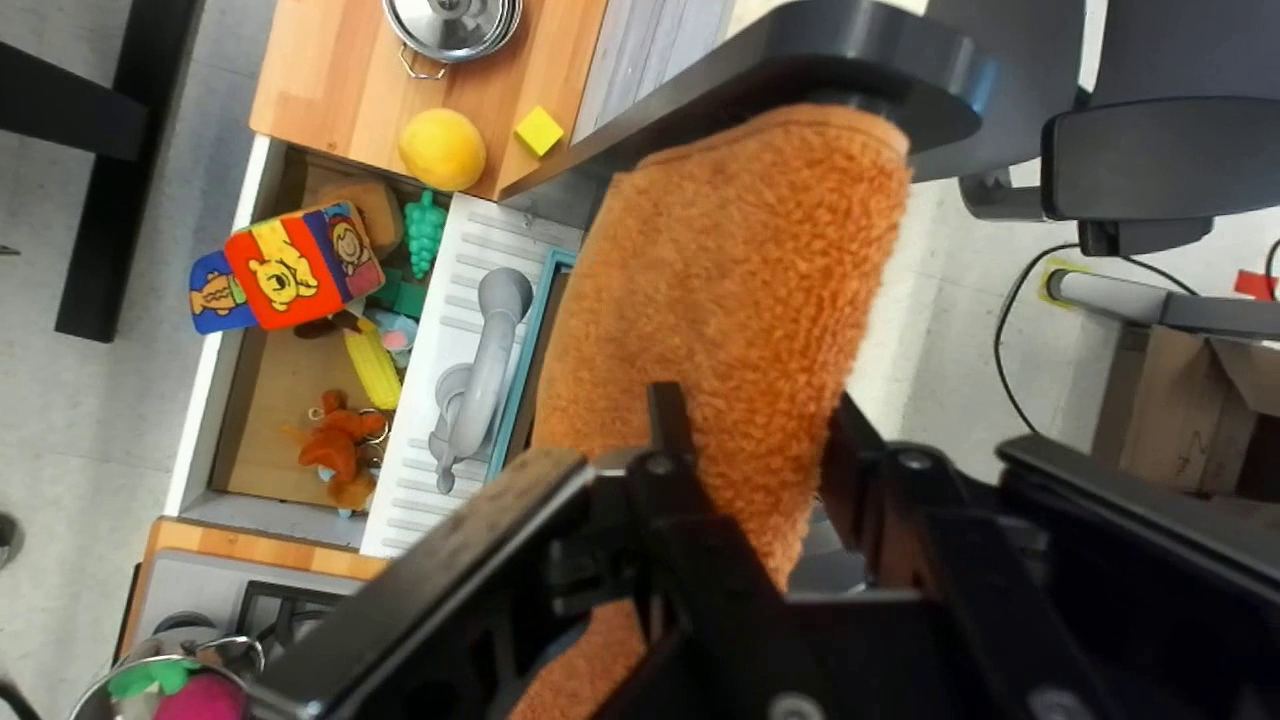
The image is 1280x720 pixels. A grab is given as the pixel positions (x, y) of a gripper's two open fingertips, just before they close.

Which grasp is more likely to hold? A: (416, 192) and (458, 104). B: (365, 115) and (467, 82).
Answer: A

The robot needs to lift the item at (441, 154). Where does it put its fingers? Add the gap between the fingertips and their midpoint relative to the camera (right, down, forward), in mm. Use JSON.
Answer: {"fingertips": [[392, 170], [495, 138]], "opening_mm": 81, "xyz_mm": [-148, -157, 559]}

